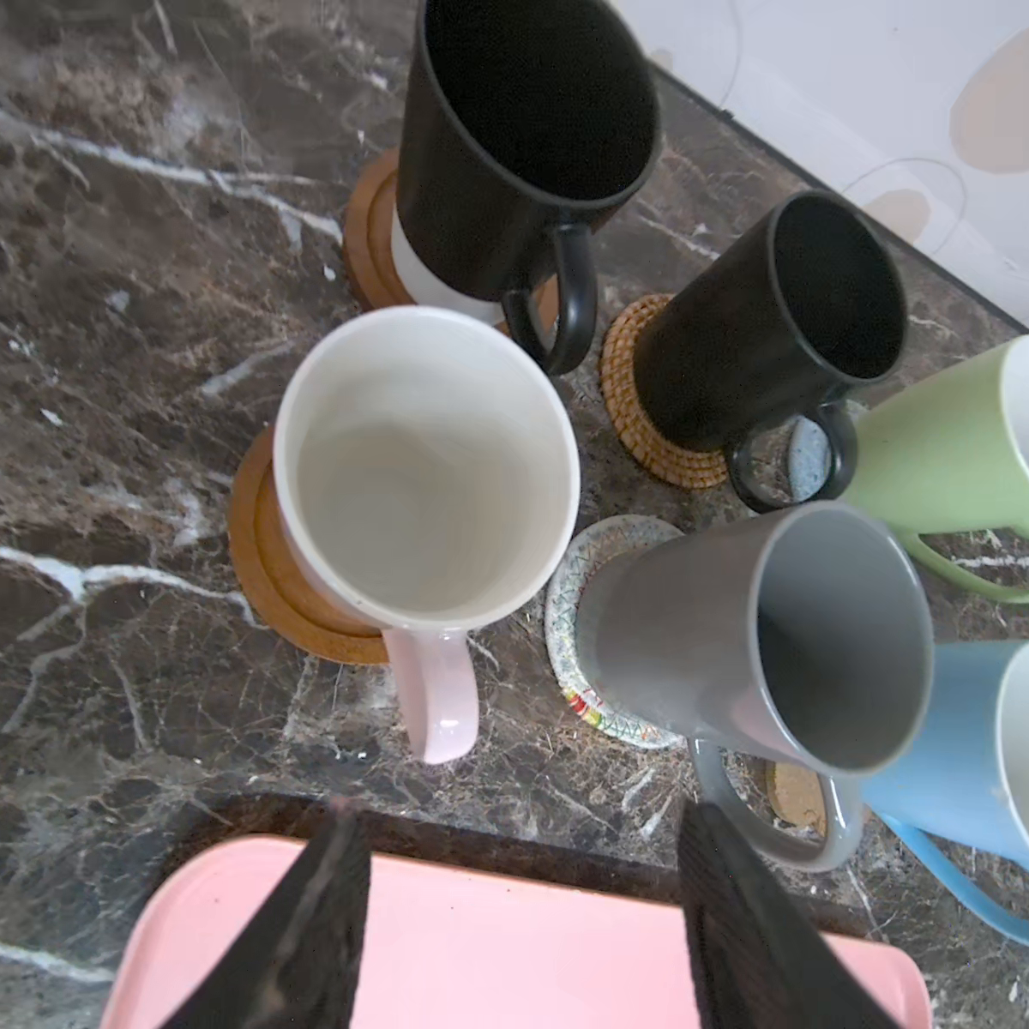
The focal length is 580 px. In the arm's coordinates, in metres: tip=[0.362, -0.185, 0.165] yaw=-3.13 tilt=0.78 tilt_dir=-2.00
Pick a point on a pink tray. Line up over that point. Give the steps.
Pink tray: pixel (526, 952)
Spot straight below the gripper: (363, 735)
Gap right in the picture ≈ 0.070 m
Gap up in the picture ≈ -0.083 m
Picture right, in the arm's axes = (cos(yaw), sin(yaw)) = (cos(-3.13), sin(-3.13)) = (-1.000, -0.012)
Picture up, in the arm's axes = (-sin(yaw), cos(yaw)) = (0.012, -1.000)
Move = gap right · picture right + gap up · picture up = 0.070 · (-1.000, -0.012) + (-0.083) · (0.012, -1.000) = (-0.071, 0.082) m
Target = tip + move = (0.362, -0.185) + (-0.071, 0.082) = (0.291, -0.103) m
Distance to move = √((-0.071)² + 0.082²) = 0.108 m
Already lined up (within 0.02 m)? 0.108 ≥ 0.02, so no
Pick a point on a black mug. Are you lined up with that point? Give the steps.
Black mug: pixel (783, 330)
Spot straight below the gripper: (363, 735)
Gap right in the picture ≈ 0.135 m
Gap up in the picture ≈ 0.144 m
Picture right, in the arm's axes = (cos(yaw), sin(yaw)) = (cos(-3.13), sin(-3.13)) = (-1.000, -0.012)
Picture up, in the arm's axes = (-sin(yaw), cos(yaw)) = (0.012, -1.000)
Move = gap right · picture right + gap up · picture up = 0.135 · (-1.000, -0.012) + 0.144 · (0.012, -1.000) = (-0.133, -0.146) m
Target = tip + move = (0.362, -0.185) + (-0.133, -0.146) = (0.229, -0.331) m
Distance to move = √((-0.133)² + (-0.146)²) = 0.197 m
Lined up (within 0.02 m)? 0.197 ≥ 0.02, so no
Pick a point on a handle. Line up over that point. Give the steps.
Handle: pixel (1023, 930)
Spot straight below the gripper: (363, 735)
Gap right in the picture ≈ 0.264 m
Gap up in the picture ≈ -0.077 m
Picture right, in the arm's axes = (cos(yaw), sin(yaw)) = (cos(-3.13), sin(-3.13)) = (-1.000, -0.012)
Picture up, in the arm's axes = (-sin(yaw), cos(yaw)) = (0.012, -1.000)
Move = gap right · picture right + gap up · picture up = 0.264 · (-1.000, -0.012) + (-0.077) · (0.012, -1.000) = (-0.265, 0.074) m
Target = tip + move = (0.362, -0.185) + (-0.265, 0.074) = (0.097, -0.111) m
Distance to move = √((-0.265)² + 0.074²) = 0.275 m
Already lined up (within 0.02 m)? 0.275 ≥ 0.02, so no
